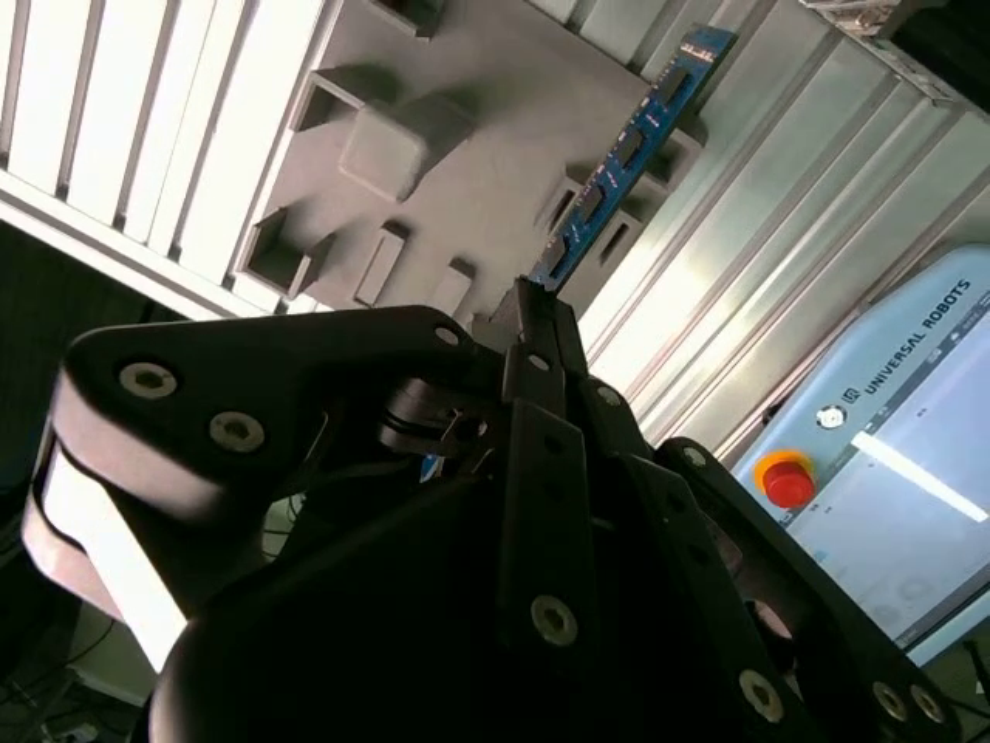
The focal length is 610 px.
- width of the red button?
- About 2.8 cm across.
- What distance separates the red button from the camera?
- Maybe 38.2 cm.
